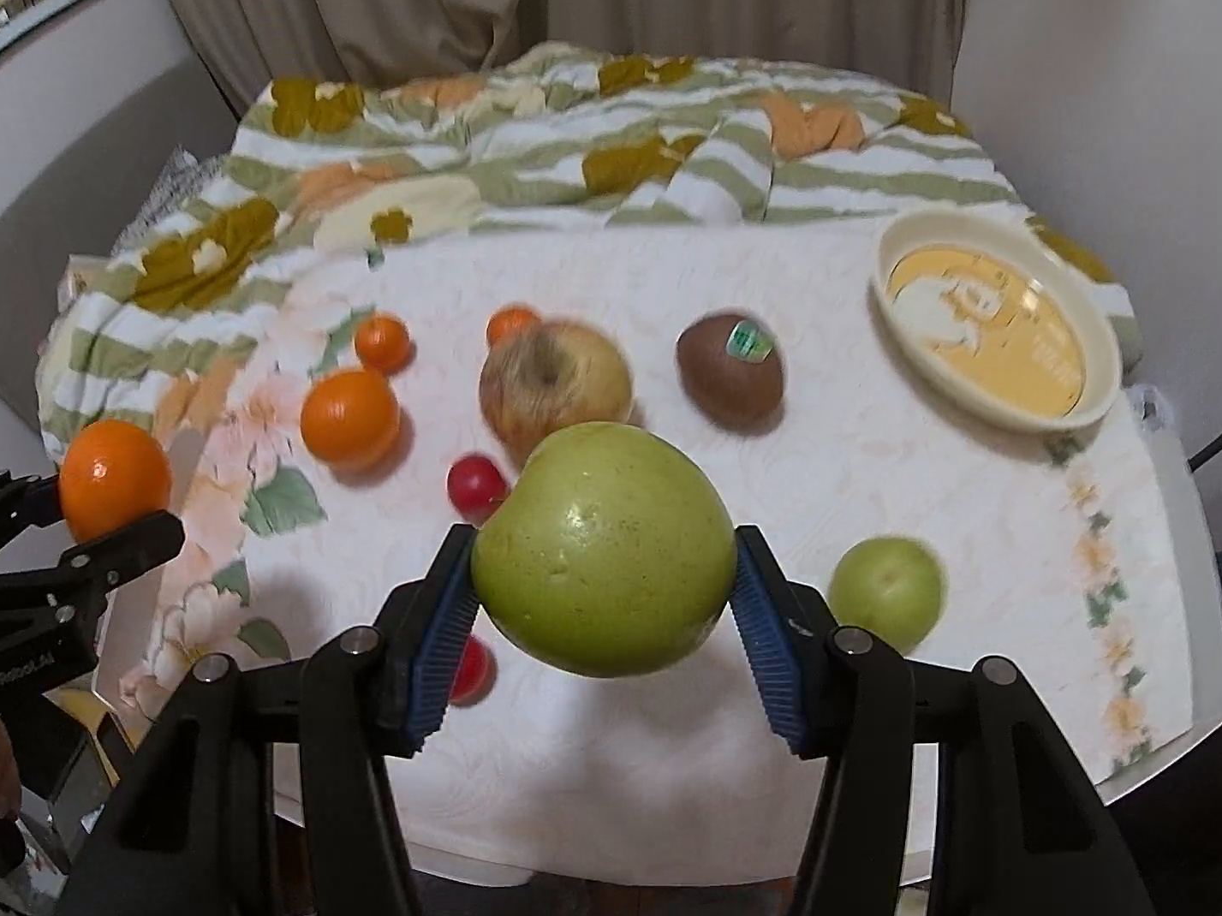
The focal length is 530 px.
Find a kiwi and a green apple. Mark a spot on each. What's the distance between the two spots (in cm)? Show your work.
Kiwi: pixel (730, 371), depth ≈ 24.9 cm
Green apple: pixel (607, 556), depth ≈ 9.0 cm
Offset in the image plane ≈ 7.5 cm
Depth offset = 24.9 - 9.0 = 15.9 cm
Distance = sqrt(offset in the image plane^2 + depth offset^2) = sqrt(7.5^2 + 15.9^2) = 17.6 cm
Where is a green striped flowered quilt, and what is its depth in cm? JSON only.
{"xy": [569, 135], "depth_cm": 82.9}
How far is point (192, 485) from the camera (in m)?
0.279
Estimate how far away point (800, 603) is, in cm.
8.5
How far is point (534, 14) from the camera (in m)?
1.096
